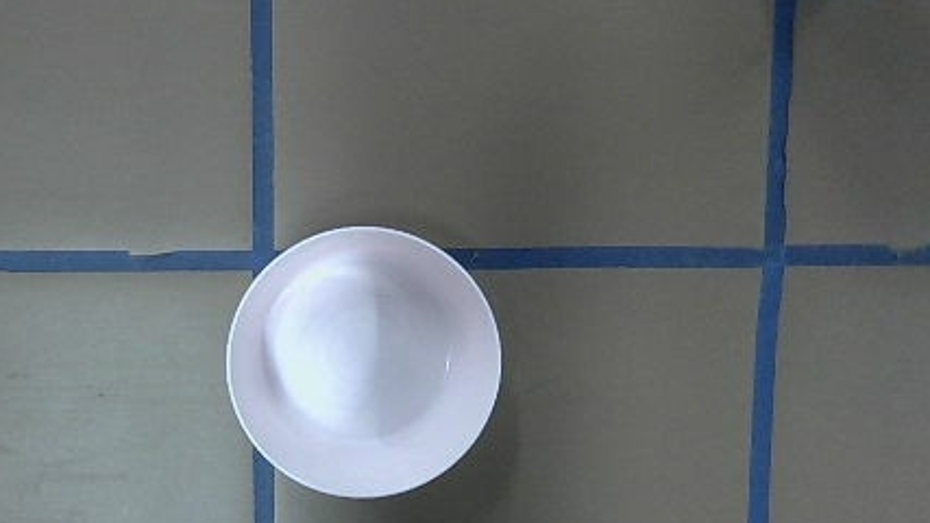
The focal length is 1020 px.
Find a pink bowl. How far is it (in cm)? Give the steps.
Position in the image: (364, 360)
Edge pixels: (225, 362), (502, 362)
Apparent size = 502 - 225 = 277 px
Physical size ≈ 11.9 cm
Depth = focal length × physical size / apparent size = 1020 × 11.9 / 277 = 43.8 cm
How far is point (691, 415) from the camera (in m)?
0.483
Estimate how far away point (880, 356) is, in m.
0.477
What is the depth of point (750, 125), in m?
0.465
